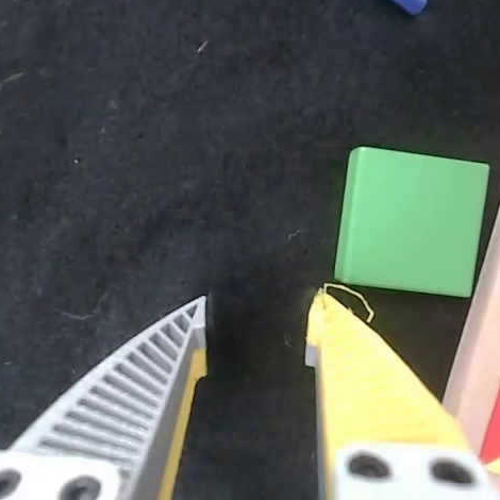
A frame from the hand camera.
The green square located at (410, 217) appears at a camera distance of 122 millimeters.
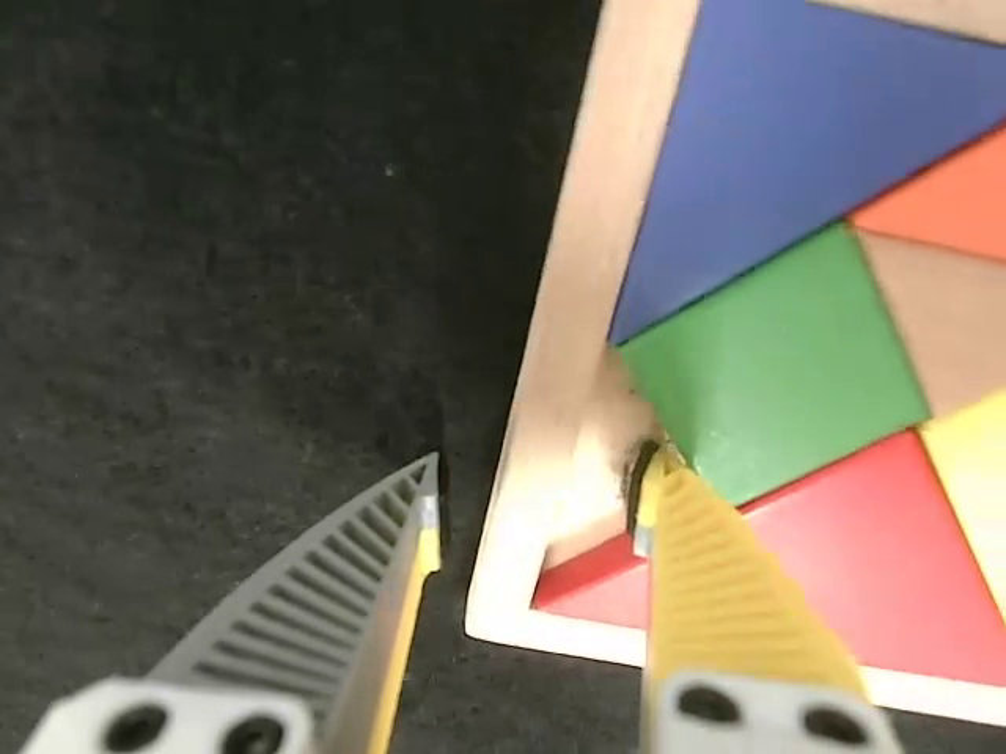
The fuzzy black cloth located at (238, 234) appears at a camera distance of 106 millimeters.
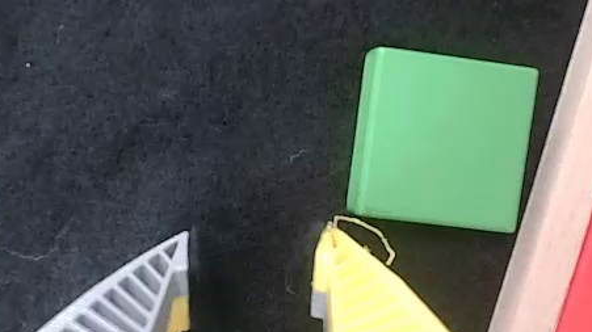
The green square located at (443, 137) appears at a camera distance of 122 millimeters.
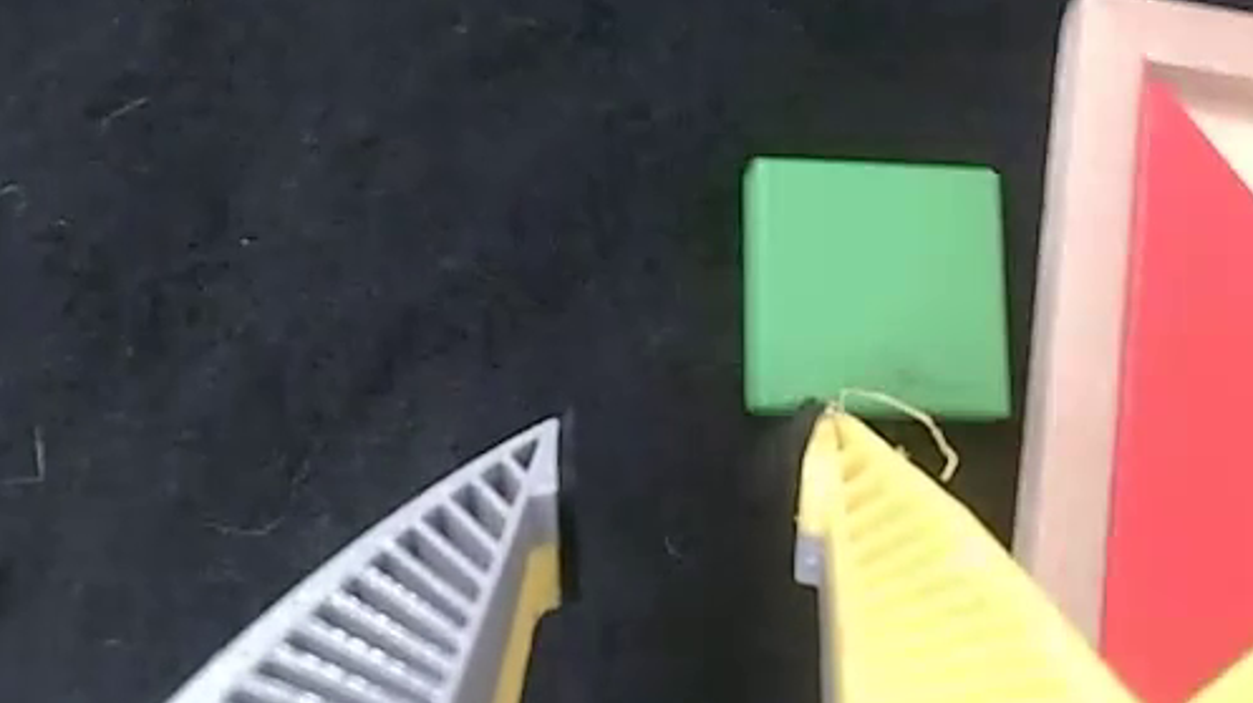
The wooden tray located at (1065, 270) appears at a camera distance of 158 millimeters.
